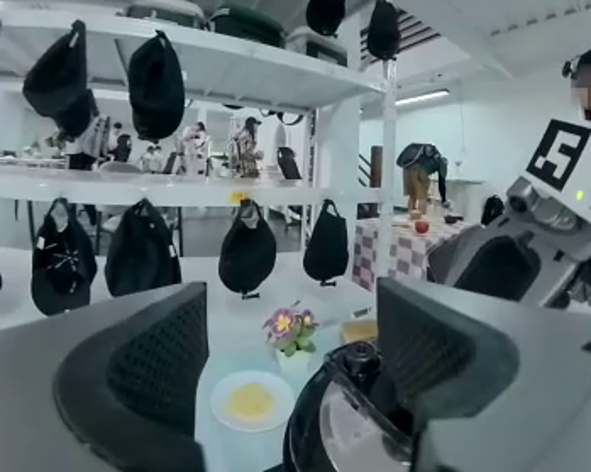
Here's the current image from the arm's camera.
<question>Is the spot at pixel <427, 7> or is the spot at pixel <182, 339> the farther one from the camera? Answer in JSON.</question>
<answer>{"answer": "spot at pixel <427, 7>"}</answer>
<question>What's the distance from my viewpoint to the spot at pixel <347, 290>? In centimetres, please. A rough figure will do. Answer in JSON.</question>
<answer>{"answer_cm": 107}</answer>
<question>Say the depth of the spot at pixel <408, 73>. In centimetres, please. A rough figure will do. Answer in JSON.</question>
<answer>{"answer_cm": 331}</answer>
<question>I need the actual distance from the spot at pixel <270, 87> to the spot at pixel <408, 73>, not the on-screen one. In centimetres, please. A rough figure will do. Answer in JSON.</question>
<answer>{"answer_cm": 362}</answer>
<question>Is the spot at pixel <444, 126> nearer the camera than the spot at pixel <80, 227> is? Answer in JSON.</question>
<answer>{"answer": false}</answer>
